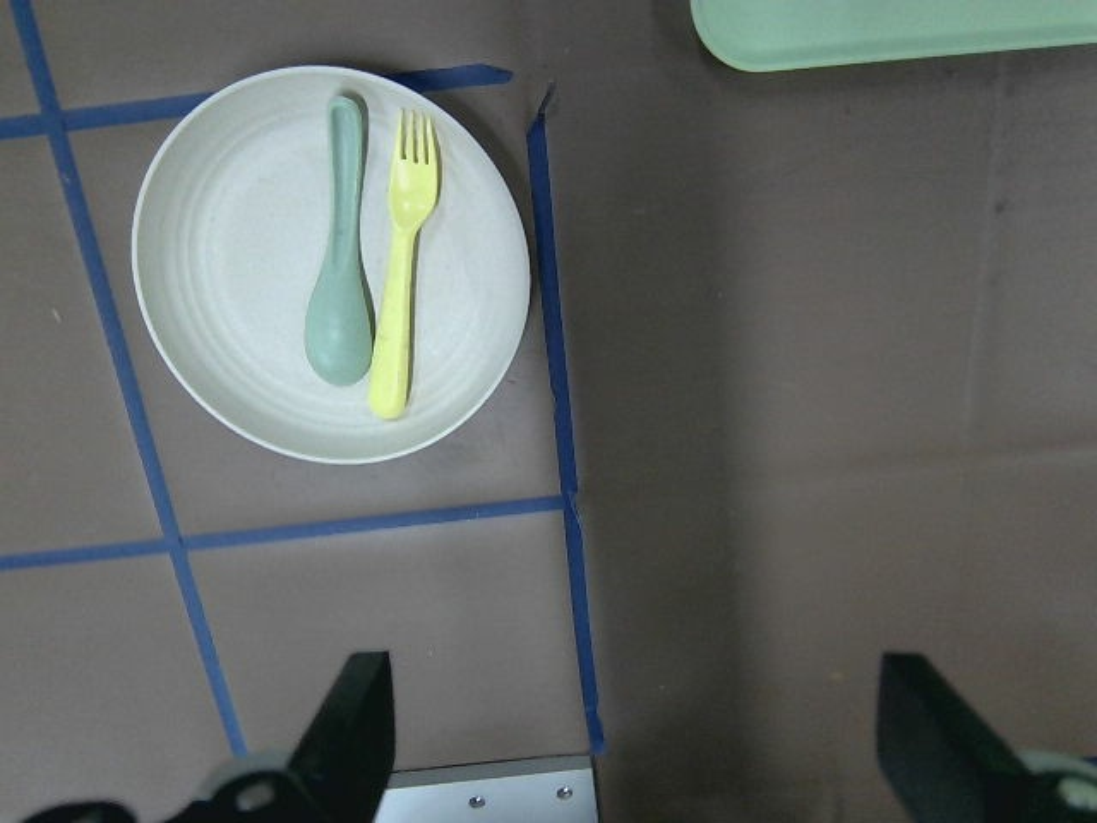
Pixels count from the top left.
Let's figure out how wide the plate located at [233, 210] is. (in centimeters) 20 centimeters
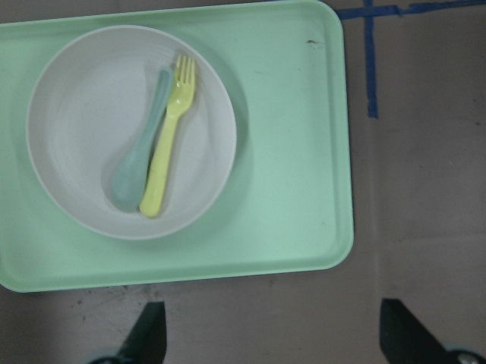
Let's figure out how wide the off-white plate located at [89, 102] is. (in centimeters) 20 centimeters
